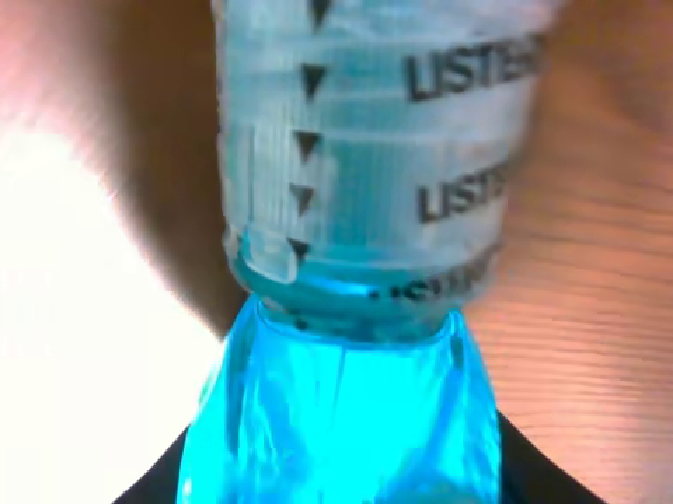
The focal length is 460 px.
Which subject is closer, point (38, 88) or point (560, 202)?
point (38, 88)

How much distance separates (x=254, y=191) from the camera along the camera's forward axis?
6.7 cm

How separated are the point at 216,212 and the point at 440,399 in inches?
2.03

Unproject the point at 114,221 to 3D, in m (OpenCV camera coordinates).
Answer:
(-0.041, -0.006, 0.082)

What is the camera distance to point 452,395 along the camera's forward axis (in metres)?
0.066

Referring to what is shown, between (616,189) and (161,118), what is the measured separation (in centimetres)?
9.7

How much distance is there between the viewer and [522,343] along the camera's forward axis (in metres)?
0.122

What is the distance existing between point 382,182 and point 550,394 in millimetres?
105

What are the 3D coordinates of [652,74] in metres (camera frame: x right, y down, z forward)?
(0.063, -0.035, 0.092)

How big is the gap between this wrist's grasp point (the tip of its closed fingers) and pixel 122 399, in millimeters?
47

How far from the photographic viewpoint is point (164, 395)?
0.343ft

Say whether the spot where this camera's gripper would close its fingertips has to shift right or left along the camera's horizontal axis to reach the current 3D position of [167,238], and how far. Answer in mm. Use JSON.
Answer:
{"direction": "left", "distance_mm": 30}

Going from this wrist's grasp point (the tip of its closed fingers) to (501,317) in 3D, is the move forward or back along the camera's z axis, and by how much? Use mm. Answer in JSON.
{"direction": "forward", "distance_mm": 21}

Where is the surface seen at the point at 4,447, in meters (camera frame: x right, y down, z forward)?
(-0.077, 0.045, 0.102)

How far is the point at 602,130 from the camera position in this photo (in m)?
0.096

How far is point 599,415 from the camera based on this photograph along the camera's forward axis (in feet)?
0.479

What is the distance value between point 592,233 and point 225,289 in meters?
0.086

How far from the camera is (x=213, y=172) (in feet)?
0.269

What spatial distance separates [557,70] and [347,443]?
77 millimetres

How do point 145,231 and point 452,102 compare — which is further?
point 145,231

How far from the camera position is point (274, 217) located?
0.216ft

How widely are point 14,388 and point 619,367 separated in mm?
158

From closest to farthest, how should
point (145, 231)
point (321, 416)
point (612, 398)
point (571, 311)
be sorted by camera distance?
point (321, 416) < point (145, 231) < point (571, 311) < point (612, 398)

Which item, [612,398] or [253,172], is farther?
[612,398]

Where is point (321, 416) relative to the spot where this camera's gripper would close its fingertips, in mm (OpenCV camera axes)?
(1, -11, -31)

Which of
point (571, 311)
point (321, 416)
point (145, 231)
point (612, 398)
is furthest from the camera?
point (612, 398)

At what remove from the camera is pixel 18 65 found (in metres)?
0.067
